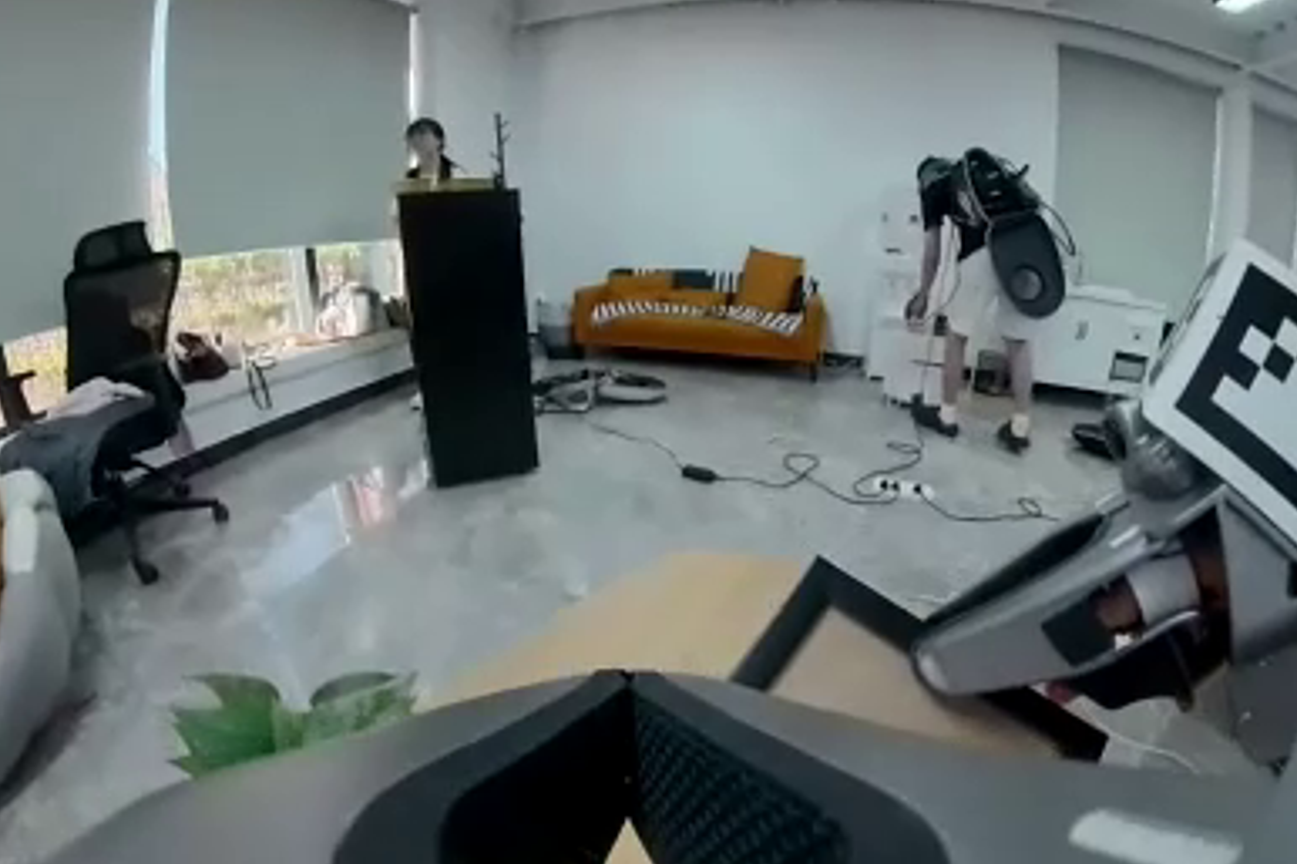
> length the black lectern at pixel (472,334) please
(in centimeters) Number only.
102.7
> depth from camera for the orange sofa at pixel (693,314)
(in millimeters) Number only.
3297
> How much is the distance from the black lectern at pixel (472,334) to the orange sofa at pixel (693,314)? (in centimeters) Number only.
198.6
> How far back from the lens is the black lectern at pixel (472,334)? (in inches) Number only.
64.8
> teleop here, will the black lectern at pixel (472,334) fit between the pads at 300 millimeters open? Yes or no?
no
